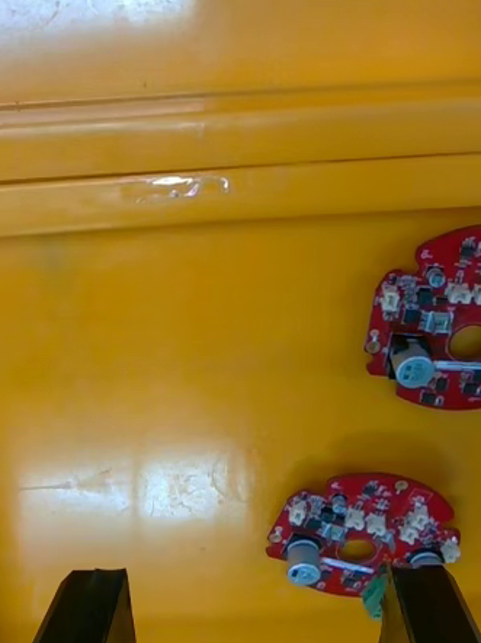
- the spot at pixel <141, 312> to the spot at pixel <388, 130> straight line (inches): 5
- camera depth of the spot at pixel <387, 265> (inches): 9
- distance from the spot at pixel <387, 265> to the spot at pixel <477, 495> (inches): 5
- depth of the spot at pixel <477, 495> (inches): 11
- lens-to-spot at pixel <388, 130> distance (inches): 6
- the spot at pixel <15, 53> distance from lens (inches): 8
